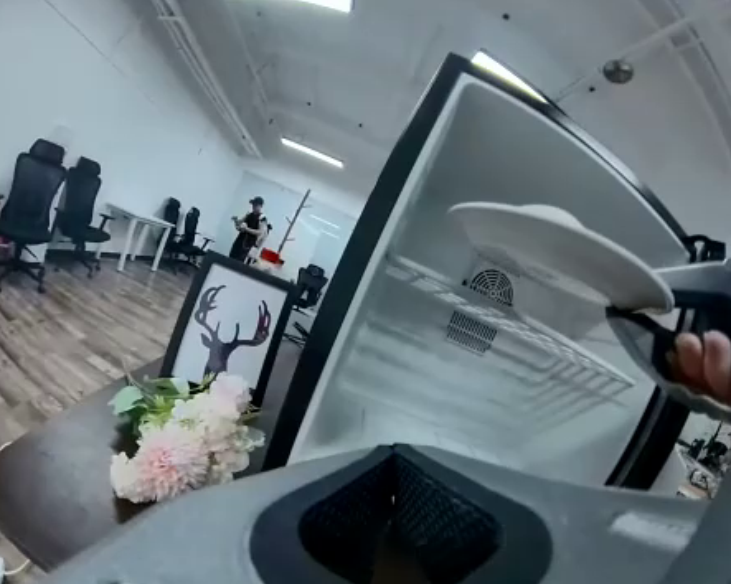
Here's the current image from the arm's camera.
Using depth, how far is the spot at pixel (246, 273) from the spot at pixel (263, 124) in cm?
598.4
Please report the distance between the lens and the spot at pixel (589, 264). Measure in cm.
10.1
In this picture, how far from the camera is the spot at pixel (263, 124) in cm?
476.5
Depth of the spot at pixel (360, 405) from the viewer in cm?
35.9
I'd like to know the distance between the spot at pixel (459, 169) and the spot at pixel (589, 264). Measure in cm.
28.0
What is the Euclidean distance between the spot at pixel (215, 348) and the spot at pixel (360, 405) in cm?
23.1
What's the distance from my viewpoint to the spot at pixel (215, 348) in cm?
33.1
